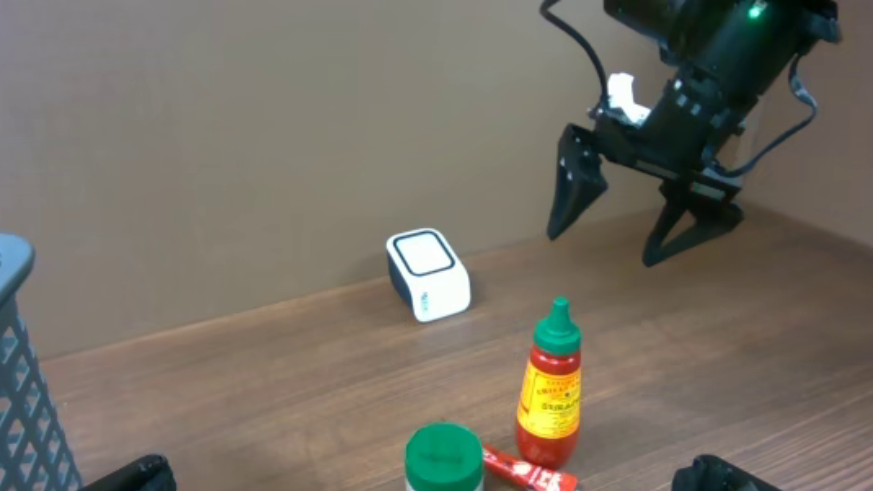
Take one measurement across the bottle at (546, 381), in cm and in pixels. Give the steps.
Physical span ≈ 4.9 cm
Endpoints: (525, 380), (580, 385)
Span in pixels = √((580 - 525)² + (385 - 380)²) = 55 px
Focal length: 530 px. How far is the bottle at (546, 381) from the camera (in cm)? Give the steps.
Distance from the camera = focal length × physical span / span in pixels = 530 × 4.9 / 55 = 47.2 cm
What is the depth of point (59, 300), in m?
0.667
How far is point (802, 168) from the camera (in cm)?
96.9
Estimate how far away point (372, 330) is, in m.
0.726
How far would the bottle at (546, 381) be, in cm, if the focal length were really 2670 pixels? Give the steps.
Distance from the camera = focal length × physical span / span in pixels = 2670 × 4.9 / 55 = 237.9 cm
